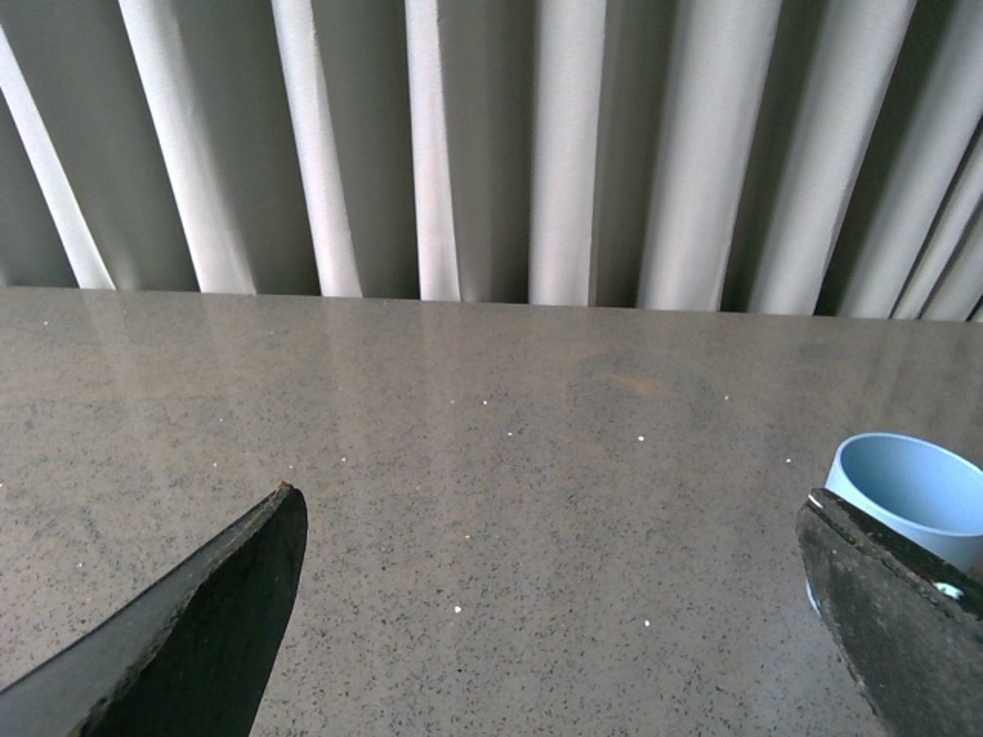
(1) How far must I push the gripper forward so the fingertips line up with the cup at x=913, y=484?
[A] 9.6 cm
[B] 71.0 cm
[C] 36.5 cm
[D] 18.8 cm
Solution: D
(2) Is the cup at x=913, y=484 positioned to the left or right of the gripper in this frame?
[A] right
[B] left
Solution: A
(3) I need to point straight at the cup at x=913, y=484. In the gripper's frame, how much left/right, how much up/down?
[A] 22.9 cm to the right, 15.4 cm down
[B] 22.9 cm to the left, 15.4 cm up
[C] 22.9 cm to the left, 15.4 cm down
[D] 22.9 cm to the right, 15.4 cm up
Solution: A
